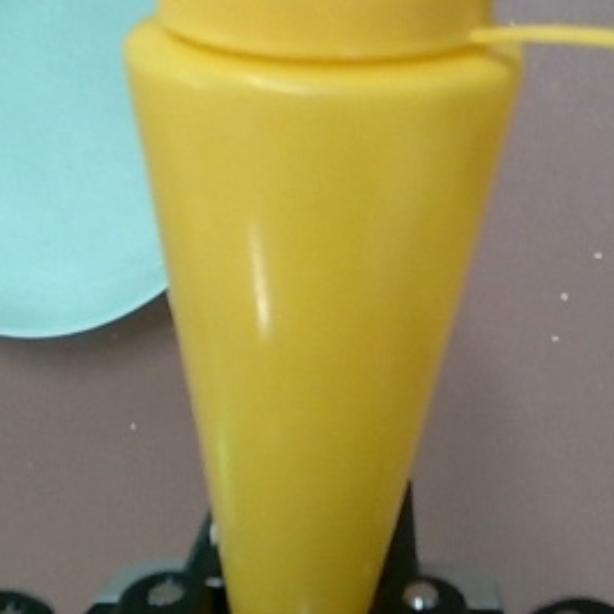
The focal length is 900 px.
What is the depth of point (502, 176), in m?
0.35
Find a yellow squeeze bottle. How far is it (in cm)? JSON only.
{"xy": [319, 102], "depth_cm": 7.8}
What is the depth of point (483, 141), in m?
0.09
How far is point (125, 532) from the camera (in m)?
0.36
